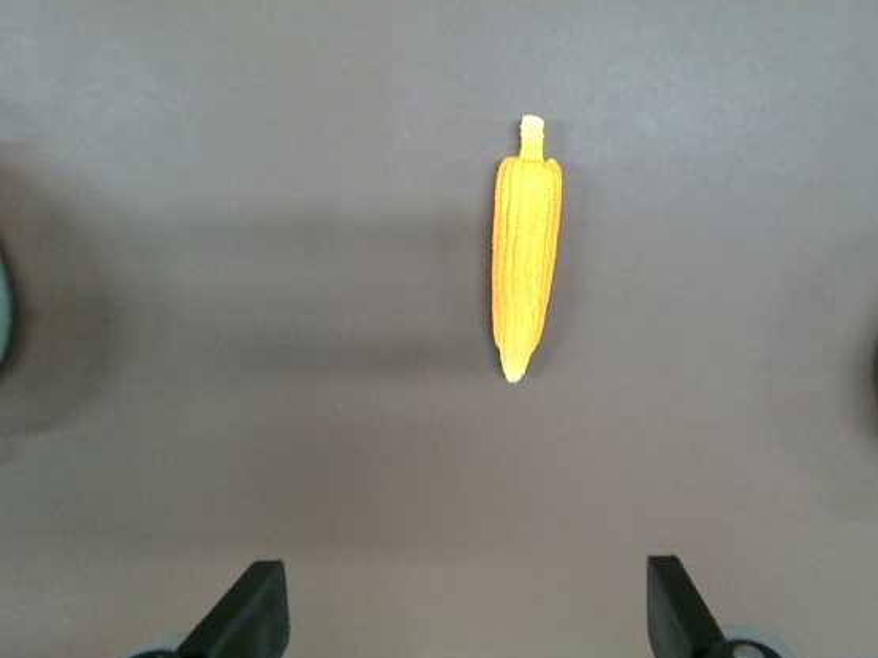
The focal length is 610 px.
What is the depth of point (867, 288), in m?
0.500
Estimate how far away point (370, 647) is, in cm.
62.8
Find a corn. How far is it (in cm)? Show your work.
Pixel: (529, 181)
Opposite edges: (516, 382), (533, 115)
Apparent size = √((533 - 516)² + (382 - 115)²) = 268 px
Actual size ≈ 21.1 cm
Distance = focal length × actual size / apparent size = 610 × 21.1 / 268 = 48.0 cm
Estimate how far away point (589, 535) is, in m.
0.578
